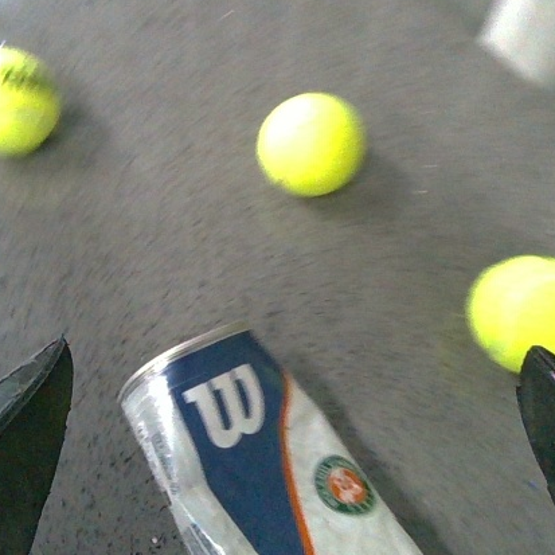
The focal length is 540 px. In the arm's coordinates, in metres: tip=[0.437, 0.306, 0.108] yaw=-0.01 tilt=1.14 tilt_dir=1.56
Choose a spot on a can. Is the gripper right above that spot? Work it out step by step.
Can: pixel (253, 468)
Going straight down, the gripper lands at: (254, 494)
Error right in the picture: about -0.001 m
Error up in the picture: about 0.011 m
Picture right, in the arm's axes = (cos(yaw), sin(yaw)) = (cos(-0.01), sin(-0.01)) = (1.000, -0.010)
Picture up, in the arm's axes = (-sin(yaw), cos(yaw)) = (0.010, 1.000)
Move = error right * picture right + error up * picture up = -0.001 * (1.000, -0.010) + 0.011 * (0.010, 1.000) = (-0.001, 0.011) m
Target = tip + move = (0.437, 0.306) + (-0.001, 0.011) = (0.436, 0.317) m
Distance to move = sqrt((-0.001)^2 + 0.011^2) = 0.011 m
Lined up (within 0.02 m)? 0.011 < 0.02, so yes
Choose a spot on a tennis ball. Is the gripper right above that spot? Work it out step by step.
Tennis ball: pixel (313, 135)
Going straight down, the gripper lands at: (254, 494)
Error right in the picture: about 0.035 m
Error up in the picture: about 0.201 m
Picture right, in the arm's axes = (cos(yaw), sin(yaw)) = (cos(-0.01), sin(-0.01)) = (1.000, -0.010)
Picture up, in the arm's axes = (-sin(yaw), cos(yaw)) = (0.010, 1.000)
Move = error right * picture right + error up * picture up = 0.035 * (1.000, -0.010) + 0.201 * (0.010, 1.000) = (0.037, 0.201) m
Target = tip + move = (0.437, 0.306) + (0.037, 0.201) = (0.474, 0.507) m
Distance to move = sqrt(0.037^2 + 0.201^2) = 0.204 m
Lined up (within 0.02 m)? 0.204 >= 0.02, so no
